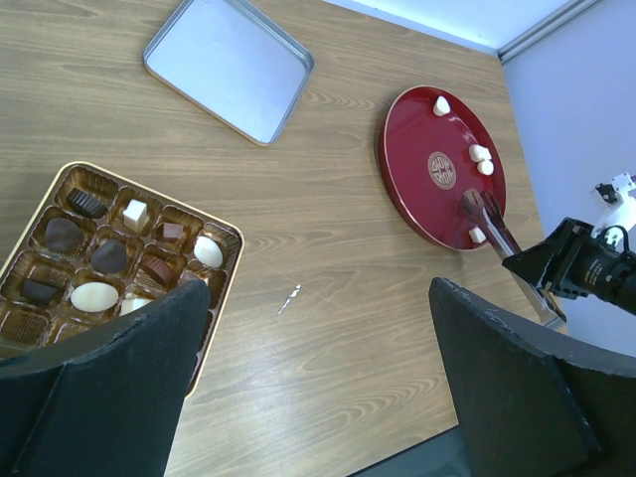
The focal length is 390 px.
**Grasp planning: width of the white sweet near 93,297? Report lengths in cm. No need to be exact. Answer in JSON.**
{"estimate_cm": 3}

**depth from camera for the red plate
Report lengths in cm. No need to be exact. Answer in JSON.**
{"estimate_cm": 67}

